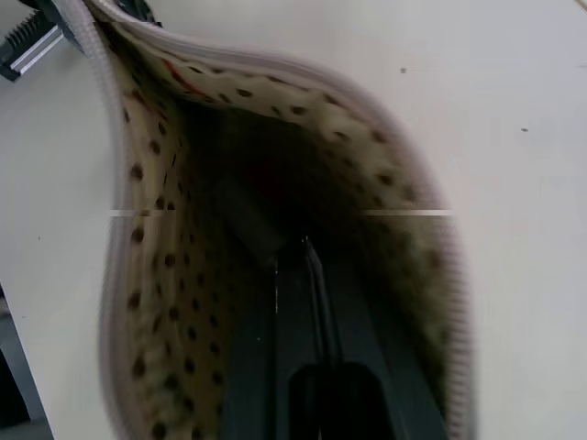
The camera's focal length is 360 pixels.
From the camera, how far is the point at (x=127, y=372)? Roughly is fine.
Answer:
6 cm
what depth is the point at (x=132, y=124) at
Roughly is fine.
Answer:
7 cm
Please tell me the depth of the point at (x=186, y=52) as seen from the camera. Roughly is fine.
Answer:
7 cm
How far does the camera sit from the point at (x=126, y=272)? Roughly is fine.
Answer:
6 cm
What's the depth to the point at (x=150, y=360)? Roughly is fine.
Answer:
7 cm
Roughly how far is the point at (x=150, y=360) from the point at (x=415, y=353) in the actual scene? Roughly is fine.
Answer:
5 cm
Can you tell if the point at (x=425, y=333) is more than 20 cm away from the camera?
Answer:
no
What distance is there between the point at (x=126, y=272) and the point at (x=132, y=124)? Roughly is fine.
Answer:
3 cm
